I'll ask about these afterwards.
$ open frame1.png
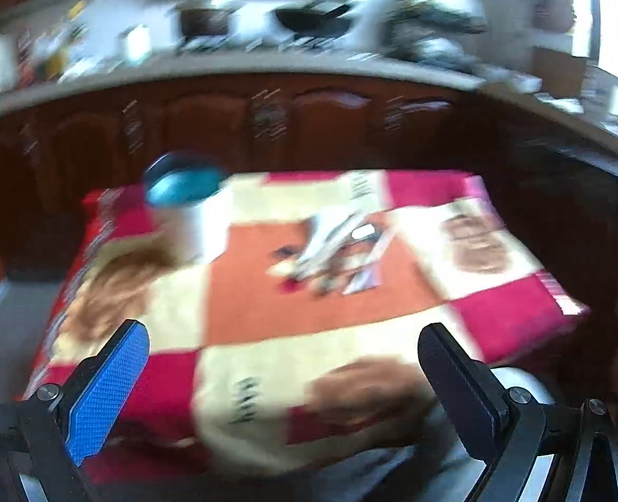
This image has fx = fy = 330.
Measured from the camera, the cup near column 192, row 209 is 40.3cm away.
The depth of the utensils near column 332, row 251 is 52.0cm.
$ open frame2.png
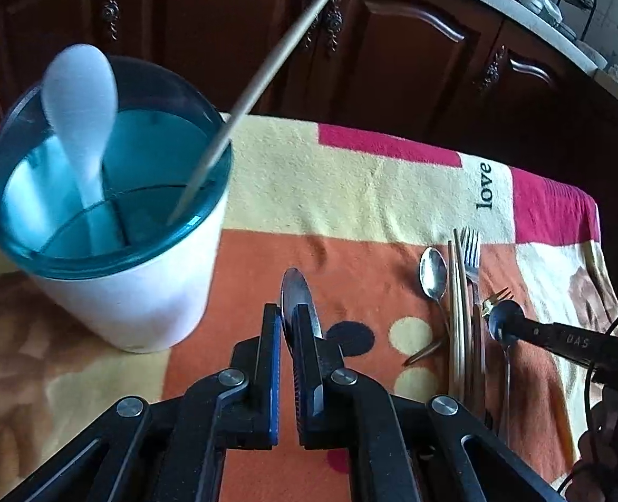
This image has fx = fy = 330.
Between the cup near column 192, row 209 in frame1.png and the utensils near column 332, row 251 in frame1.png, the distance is 22.9cm.
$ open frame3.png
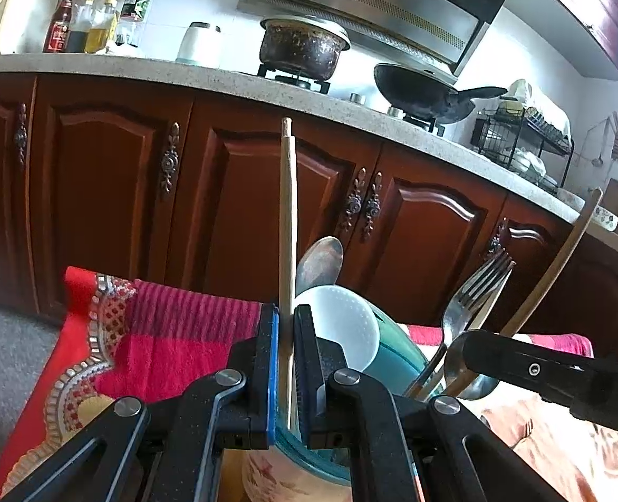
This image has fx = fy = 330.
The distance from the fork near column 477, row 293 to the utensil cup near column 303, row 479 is 14.3cm.
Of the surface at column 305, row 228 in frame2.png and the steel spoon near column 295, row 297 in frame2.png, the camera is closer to the steel spoon near column 295, row 297 in frame2.png.
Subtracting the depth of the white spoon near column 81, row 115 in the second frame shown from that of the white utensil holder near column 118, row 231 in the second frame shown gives 2.5cm.
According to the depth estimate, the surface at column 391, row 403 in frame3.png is 7.1cm from the camera.
